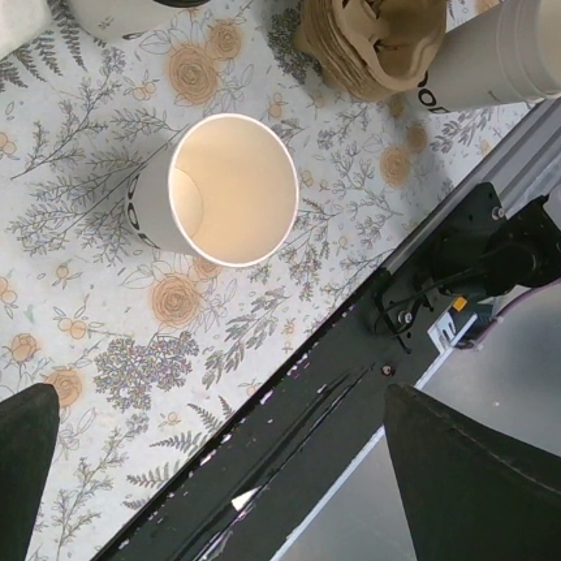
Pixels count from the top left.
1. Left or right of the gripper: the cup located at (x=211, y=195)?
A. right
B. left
B.
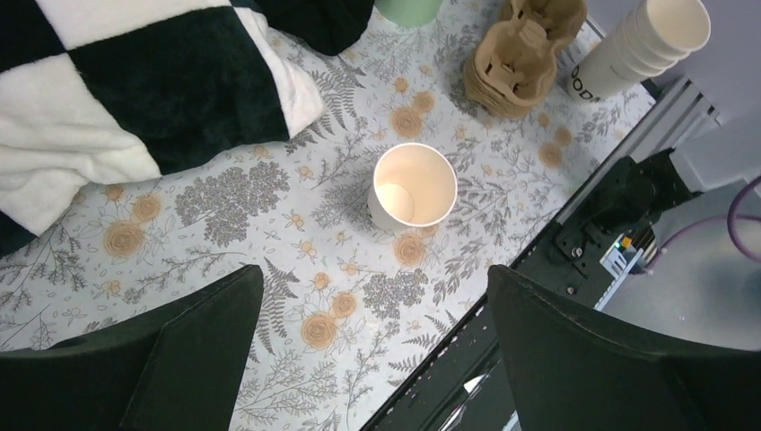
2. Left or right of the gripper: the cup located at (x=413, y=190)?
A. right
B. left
A.
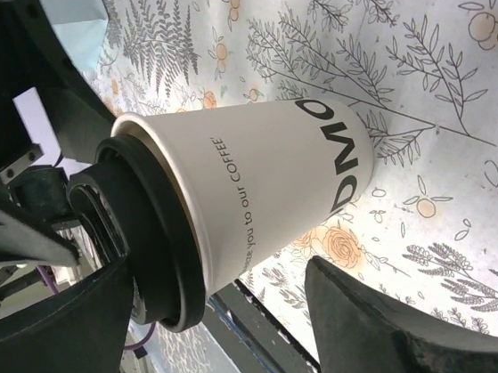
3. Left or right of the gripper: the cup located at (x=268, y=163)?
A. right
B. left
A.
